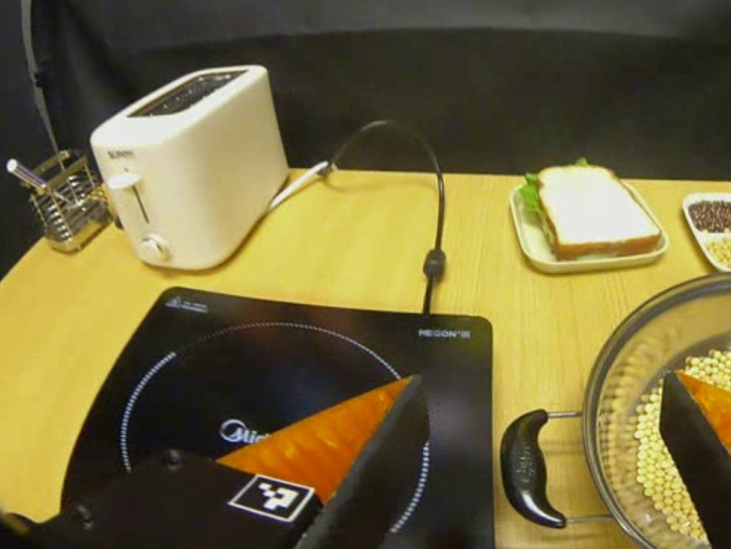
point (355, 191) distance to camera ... 0.544 m
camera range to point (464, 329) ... 0.301 m
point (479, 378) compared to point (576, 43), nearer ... point (479, 378)
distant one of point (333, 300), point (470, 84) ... point (470, 84)
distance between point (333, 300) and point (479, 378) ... 0.164 m
